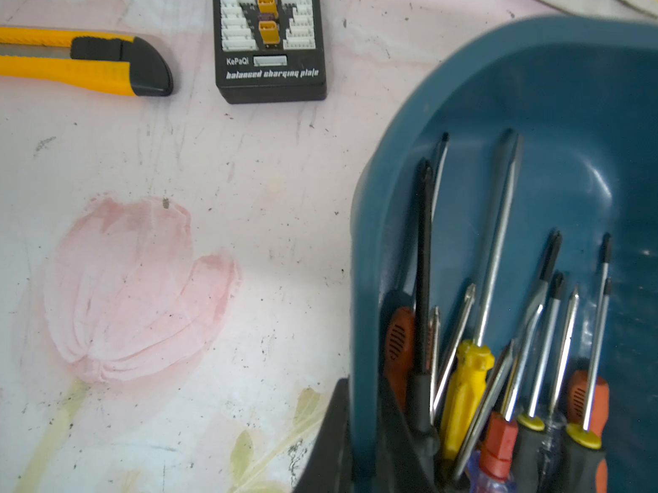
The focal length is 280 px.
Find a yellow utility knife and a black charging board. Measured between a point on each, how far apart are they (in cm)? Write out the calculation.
Yellow utility knife: at (116, 64), depth ≈ 17.5 cm
Black charging board: at (276, 71), depth ≈ 18.1 cm
Offset in the image plane ≈ 9.7 cm
Depth offset = 18.1 - 17.5 = 0.6 cm
Total distance = sqrt(offset in the image plane^2 + depth offset^2) = sqrt(9.7^2 + 0.6^2) = 9.7 cm
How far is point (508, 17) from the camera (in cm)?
21.9
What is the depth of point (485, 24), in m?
0.22
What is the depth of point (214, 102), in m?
0.19
